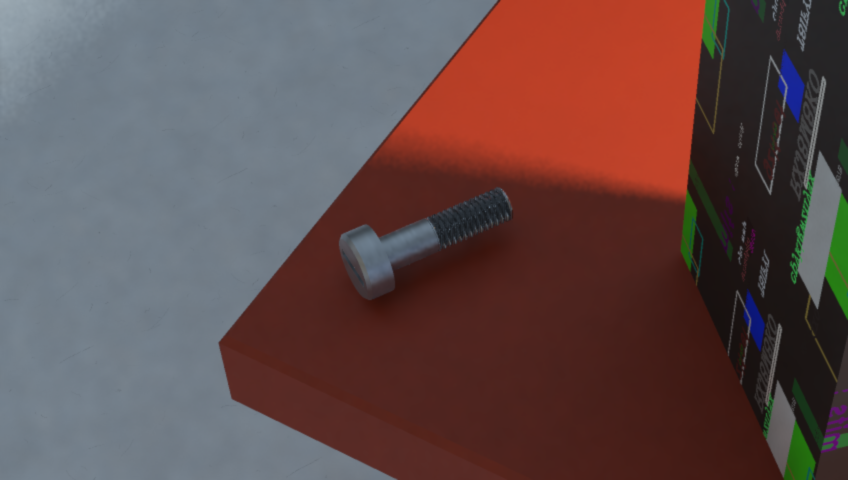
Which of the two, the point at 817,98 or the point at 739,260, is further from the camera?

The point at 739,260 lies farther out.

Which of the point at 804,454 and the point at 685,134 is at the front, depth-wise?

The point at 804,454, I think.

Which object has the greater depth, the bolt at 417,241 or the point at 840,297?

That would be the bolt at 417,241.

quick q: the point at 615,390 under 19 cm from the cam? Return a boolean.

false

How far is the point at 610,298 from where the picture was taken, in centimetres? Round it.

The camera is 46 cm from the point at 610,298.

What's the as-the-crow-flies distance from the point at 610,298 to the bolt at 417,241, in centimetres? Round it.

Best guess: 5 cm.

